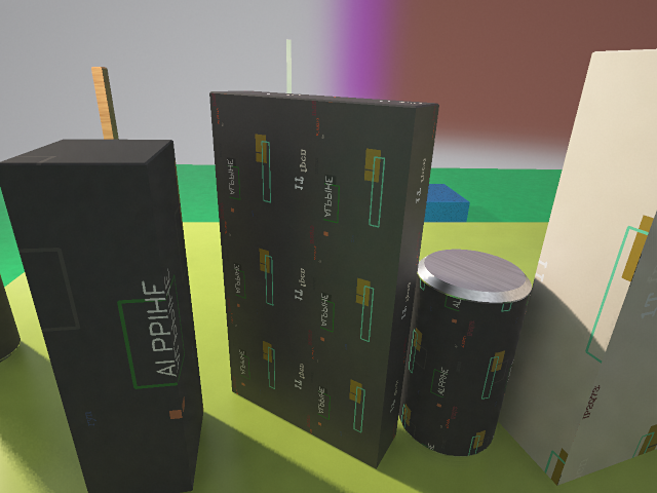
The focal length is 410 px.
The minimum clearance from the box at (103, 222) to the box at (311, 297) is 2.5 centimeters.
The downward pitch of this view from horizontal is 23°.
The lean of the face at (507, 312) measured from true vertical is 0°.
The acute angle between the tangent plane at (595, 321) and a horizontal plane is 90°.
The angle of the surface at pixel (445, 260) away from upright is 90°.
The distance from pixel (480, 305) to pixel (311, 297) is 9.3 centimeters.
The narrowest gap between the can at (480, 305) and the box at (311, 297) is 0.6 centimeters.
